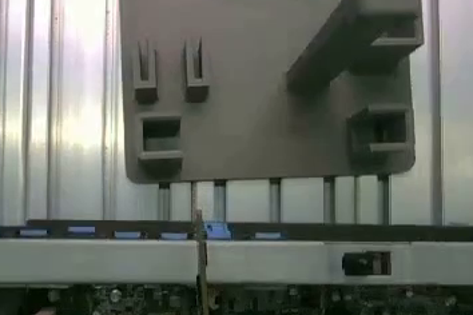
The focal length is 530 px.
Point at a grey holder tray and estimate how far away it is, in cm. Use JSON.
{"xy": [270, 12], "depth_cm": 37.7}
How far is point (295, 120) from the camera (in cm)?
37.6
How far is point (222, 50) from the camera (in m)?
0.38
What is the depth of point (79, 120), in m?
0.38
